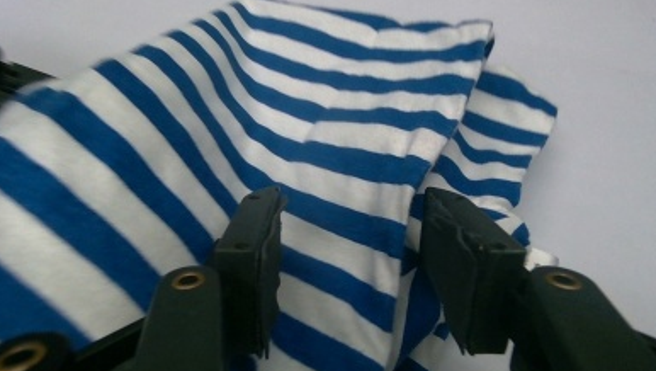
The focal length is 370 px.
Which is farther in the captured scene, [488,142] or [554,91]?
[554,91]

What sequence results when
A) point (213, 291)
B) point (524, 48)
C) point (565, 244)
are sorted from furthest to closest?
point (524, 48)
point (565, 244)
point (213, 291)

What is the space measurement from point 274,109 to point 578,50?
16.3cm

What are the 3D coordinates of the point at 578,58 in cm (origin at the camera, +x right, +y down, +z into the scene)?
(12.9, -6.5, 19.3)

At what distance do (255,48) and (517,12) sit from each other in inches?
5.95

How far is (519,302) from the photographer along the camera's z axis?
0.066 m

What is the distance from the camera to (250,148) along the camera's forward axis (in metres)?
0.148

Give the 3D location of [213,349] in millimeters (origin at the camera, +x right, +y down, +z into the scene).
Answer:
(-16, 23, 50)

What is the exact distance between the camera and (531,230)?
0.425 ft

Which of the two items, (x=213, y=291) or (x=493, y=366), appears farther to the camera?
(x=493, y=366)

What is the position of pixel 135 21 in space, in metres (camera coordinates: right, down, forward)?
(-0.104, -0.088, 0.197)

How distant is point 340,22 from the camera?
0.587 ft

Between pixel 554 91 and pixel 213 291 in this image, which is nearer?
pixel 213 291

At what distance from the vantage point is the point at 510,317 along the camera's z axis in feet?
0.227

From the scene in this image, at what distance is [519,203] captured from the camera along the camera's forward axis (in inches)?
5.26

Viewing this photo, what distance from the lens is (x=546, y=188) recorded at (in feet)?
0.476

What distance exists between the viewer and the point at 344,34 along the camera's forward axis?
177 mm

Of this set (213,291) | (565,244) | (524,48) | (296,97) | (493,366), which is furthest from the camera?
(524,48)

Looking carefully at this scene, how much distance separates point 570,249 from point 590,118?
0.072m

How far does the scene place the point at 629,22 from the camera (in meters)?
0.212

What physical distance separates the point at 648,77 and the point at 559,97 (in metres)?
0.052

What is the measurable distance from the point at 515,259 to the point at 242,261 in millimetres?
51
